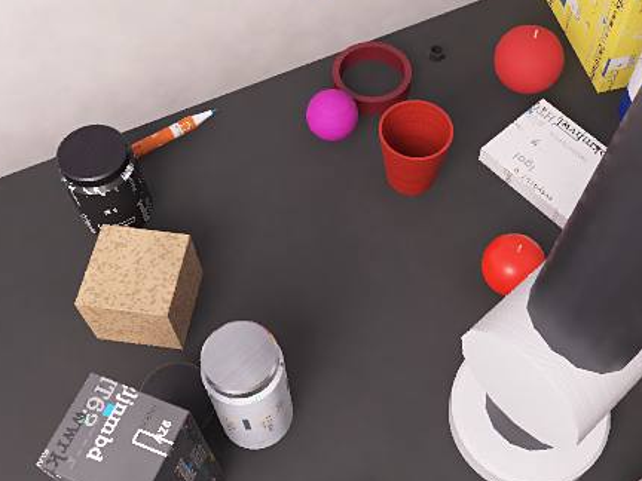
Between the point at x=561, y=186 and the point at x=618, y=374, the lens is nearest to the point at x=618, y=374.
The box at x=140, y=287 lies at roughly 0.750 m from the camera.
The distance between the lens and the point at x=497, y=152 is 0.877 m.
